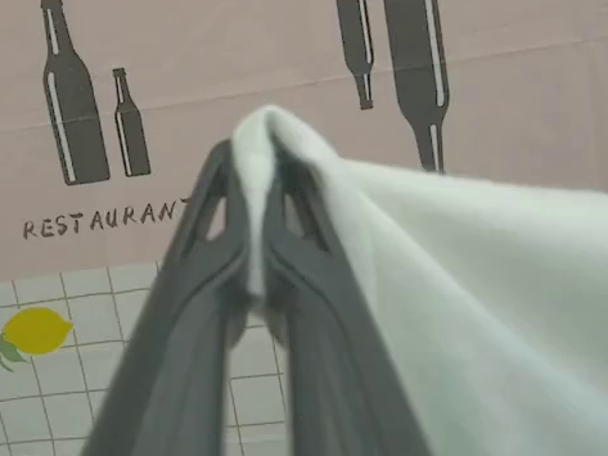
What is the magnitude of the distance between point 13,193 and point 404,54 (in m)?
0.387

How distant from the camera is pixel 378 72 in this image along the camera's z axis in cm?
54.3

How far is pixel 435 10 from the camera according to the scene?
0.528 metres

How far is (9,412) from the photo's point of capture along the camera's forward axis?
25.55 inches

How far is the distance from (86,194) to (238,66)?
0.189 m

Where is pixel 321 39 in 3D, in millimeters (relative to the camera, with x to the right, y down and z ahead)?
(17, -166, 534)

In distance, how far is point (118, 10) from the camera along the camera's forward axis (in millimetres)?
523

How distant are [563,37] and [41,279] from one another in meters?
0.527

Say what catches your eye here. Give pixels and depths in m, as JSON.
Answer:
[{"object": "word RESTAURANT", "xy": [109, 219], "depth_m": 0.582}]

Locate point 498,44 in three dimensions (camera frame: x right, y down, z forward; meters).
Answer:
(0.167, -0.159, 0.538)

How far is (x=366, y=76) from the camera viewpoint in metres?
0.544

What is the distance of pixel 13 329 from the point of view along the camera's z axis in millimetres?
619

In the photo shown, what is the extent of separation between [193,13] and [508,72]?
0.279 meters

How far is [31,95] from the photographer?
1.790 feet

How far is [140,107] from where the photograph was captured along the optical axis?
55.0 centimetres
